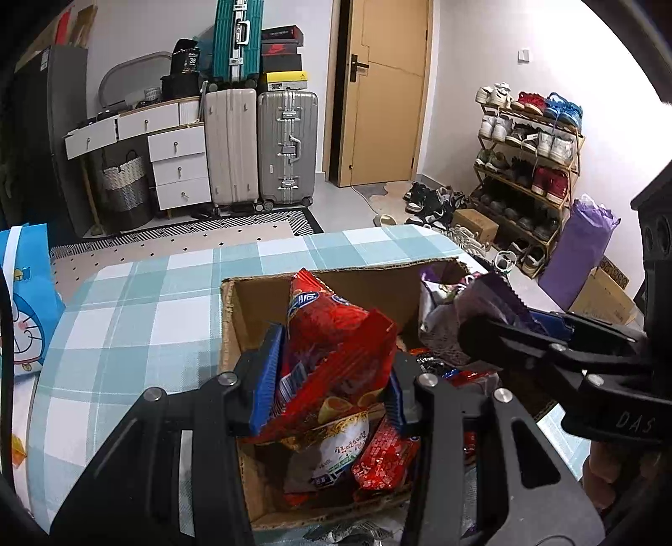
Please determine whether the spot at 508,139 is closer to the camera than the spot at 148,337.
nope
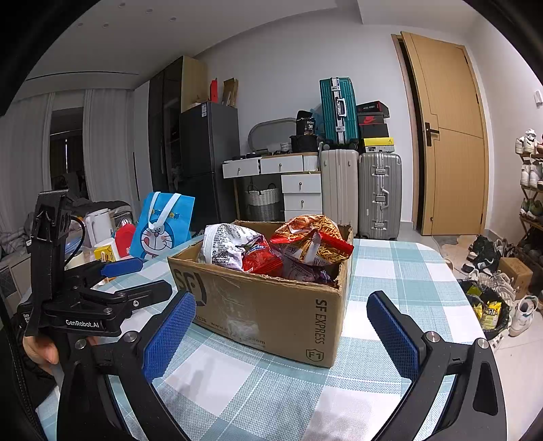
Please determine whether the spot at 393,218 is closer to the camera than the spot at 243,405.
nope
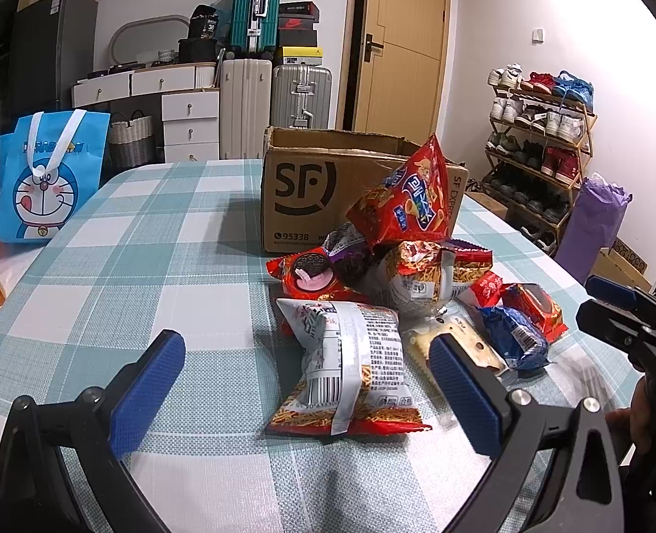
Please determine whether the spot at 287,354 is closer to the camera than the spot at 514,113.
yep
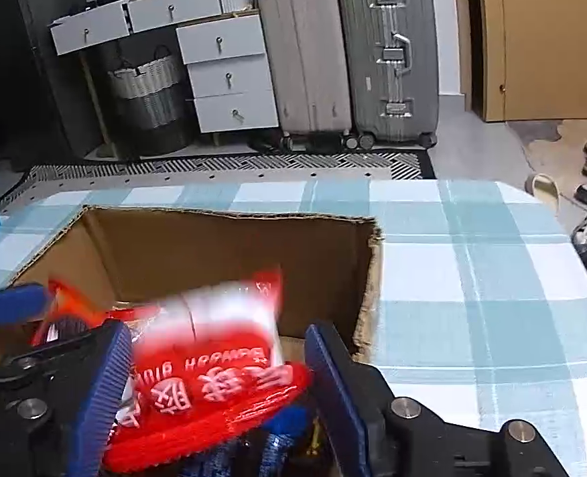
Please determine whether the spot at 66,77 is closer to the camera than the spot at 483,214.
nope
